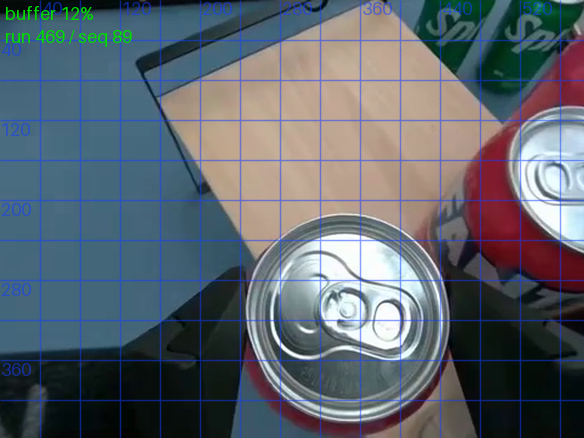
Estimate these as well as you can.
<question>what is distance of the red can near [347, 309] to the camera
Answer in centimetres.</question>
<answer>9.7</answer>
